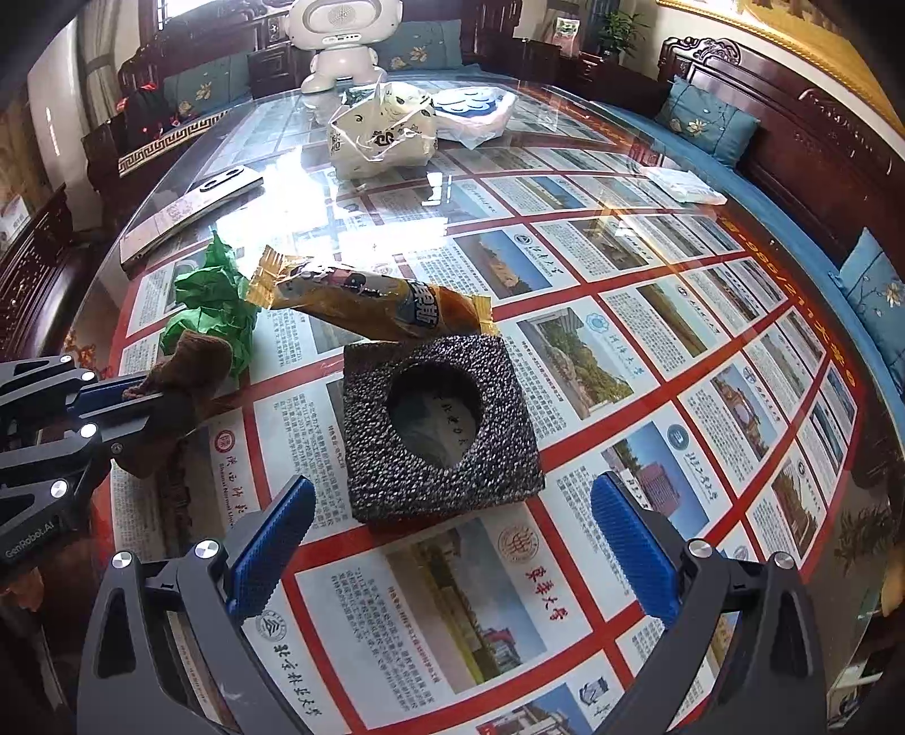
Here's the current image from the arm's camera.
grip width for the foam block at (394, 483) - 6.6 cm
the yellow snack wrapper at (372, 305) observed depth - 13.2 cm
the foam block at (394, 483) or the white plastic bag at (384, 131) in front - the foam block
